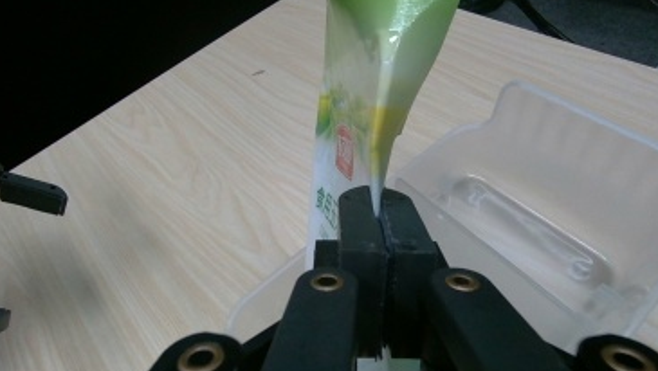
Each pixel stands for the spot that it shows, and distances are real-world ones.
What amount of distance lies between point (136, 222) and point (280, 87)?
0.199 meters

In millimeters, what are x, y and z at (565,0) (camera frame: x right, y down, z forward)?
(893, -698, 1471)

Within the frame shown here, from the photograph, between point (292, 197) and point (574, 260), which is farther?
point (292, 197)

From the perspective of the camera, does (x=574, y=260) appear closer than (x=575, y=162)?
No

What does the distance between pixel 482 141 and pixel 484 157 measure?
1.7 centimetres

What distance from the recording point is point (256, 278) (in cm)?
29.2

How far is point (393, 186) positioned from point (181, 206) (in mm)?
199

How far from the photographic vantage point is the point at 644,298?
0.497ft

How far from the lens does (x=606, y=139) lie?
20.9 cm

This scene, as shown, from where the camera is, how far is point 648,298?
0.150 meters

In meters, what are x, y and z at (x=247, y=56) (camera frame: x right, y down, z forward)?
(-0.097, -0.154, 0.476)

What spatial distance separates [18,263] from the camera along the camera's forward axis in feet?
1.131

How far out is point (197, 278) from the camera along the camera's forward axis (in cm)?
30.2

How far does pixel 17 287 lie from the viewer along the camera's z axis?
330 mm

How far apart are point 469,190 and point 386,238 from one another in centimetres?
23.8

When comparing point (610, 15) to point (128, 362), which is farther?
point (610, 15)

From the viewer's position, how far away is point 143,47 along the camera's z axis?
57.4 centimetres
